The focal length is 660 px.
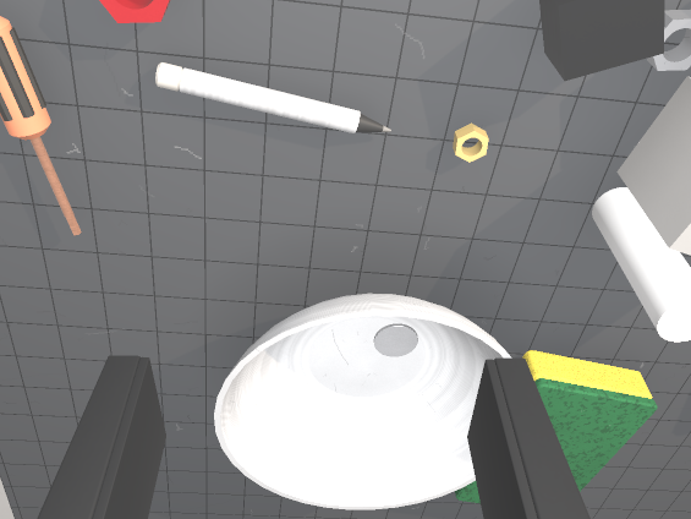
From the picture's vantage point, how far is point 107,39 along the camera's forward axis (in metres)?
0.247

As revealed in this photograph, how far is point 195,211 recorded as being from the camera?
29.6cm

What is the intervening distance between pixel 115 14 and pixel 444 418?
260mm

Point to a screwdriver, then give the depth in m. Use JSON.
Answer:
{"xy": [14, 91], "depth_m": 0.240}

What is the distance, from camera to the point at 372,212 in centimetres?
30.0

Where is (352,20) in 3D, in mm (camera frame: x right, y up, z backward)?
(3, 88, -246)

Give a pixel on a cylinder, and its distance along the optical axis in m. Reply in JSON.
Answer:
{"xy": [654, 269], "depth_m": 0.257}

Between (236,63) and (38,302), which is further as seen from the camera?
(38,302)

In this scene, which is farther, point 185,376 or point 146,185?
point 185,376

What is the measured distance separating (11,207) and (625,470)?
398mm

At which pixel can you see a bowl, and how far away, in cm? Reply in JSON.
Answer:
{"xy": [356, 404], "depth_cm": 37.7}

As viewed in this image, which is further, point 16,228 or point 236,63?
point 16,228

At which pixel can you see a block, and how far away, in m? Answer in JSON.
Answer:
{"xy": [601, 20], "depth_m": 0.224}

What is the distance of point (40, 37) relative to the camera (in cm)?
24.5

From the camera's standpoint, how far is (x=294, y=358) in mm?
351

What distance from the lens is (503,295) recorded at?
33.6 cm

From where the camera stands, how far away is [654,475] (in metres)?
0.443

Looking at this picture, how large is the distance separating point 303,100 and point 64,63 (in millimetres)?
92

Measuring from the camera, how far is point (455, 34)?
9.89 inches

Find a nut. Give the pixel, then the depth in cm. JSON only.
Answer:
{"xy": [132, 3], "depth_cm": 23.1}

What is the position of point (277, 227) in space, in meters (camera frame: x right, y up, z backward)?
(-0.031, 0.015, -0.303)

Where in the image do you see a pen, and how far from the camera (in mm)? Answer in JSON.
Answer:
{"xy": [264, 99], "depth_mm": 255}

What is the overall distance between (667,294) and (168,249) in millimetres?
212
